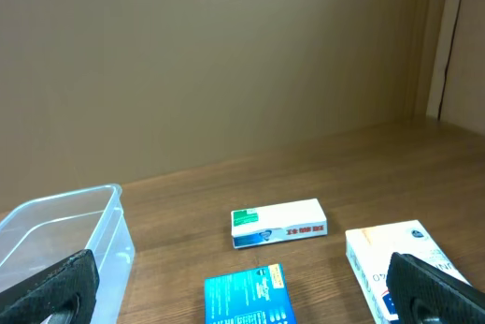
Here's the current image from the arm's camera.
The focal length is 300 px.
Q: Fingertips to the container seen at 63,224: how far, in millimetres? Return JSON.
A: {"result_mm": 386}
